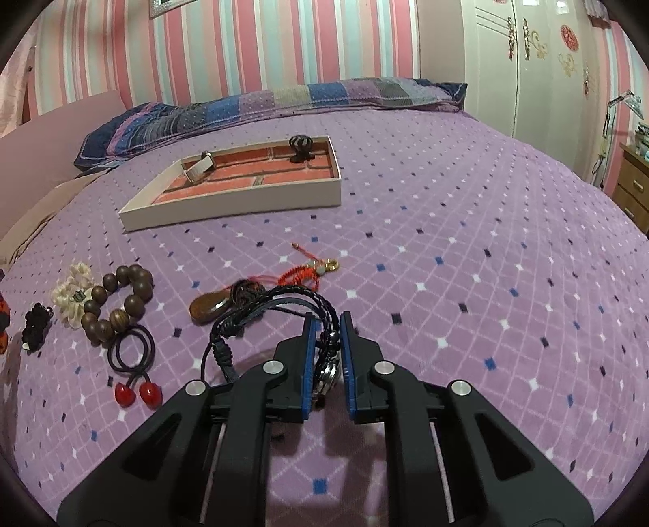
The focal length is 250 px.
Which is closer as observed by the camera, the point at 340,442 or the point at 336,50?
the point at 340,442

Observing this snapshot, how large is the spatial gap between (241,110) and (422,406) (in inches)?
47.16

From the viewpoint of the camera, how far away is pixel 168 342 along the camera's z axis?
0.152m

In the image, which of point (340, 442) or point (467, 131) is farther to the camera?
point (467, 131)

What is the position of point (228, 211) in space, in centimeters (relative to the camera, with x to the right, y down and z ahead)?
(-11.7, -5.8, 29.2)

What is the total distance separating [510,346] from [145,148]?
144.4 cm

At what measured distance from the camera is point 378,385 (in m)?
0.069

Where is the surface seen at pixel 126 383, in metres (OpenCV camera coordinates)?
(-0.135, 0.086, 0.115)

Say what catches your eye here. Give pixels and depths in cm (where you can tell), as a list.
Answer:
- black braided bracelet (274, 304)
- red cord charm (306, 273)
- tray (239, 203): 28.7 cm
- bead bracelet (117, 302)
- brown pendant (208, 306): 16.9 cm

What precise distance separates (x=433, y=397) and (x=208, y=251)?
23.6 centimetres

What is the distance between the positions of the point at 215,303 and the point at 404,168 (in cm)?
34.8

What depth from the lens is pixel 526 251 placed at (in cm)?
19.3

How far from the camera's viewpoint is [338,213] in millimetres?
282

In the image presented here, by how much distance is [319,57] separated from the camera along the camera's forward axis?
4.203 feet

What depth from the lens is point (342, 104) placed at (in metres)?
0.968

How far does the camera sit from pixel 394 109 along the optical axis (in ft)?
3.305

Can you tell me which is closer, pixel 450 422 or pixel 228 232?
pixel 450 422

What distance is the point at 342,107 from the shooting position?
97.1 cm
